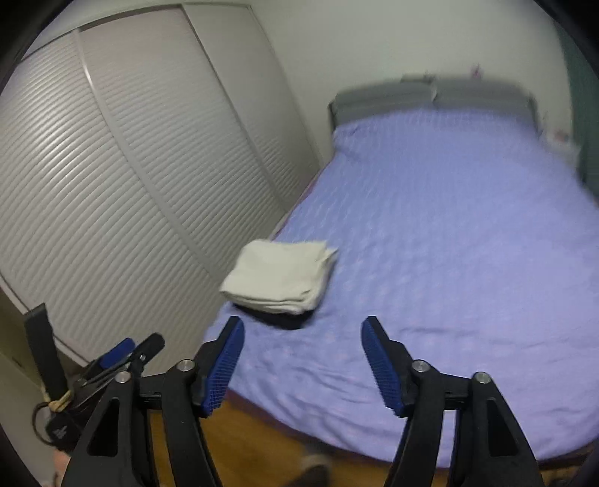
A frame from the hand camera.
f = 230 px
What distance separates point (349, 316) from the camera? 609 millimeters
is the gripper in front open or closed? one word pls Open
Of the two, the blue bed cover located at (449, 244) and point (222, 215), which is closest to the camera? the blue bed cover located at (449, 244)
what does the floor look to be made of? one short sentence It looks like wood or a wood-look laminate.
How far away does the folded dark garment located at (284, 318) sit from the point where this was shot? 676 millimeters
does the camera sit more than 2600 millimeters from the grey headboard located at (430, 95)
True or false? false
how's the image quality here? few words Soft and a bit blurry
